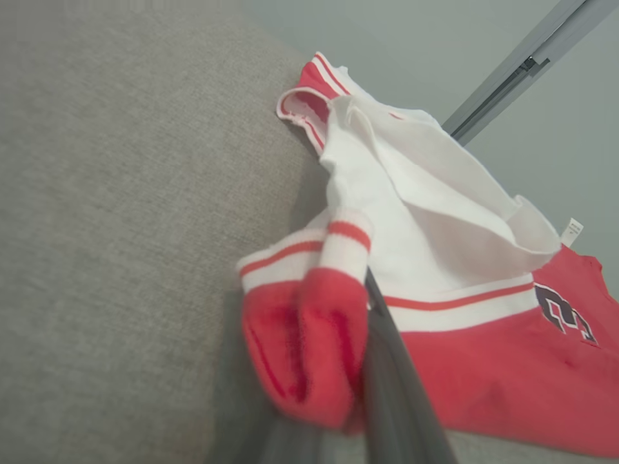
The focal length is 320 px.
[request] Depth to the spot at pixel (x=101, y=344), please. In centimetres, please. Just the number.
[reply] 8.2
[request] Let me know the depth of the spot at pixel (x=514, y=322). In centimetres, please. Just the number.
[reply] 14.1
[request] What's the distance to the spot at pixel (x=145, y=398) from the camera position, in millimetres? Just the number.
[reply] 79
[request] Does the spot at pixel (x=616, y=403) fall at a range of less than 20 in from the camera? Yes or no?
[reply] yes
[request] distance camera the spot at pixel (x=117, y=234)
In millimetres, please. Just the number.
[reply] 99
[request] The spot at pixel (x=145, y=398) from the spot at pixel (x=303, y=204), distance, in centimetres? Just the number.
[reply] 9.2
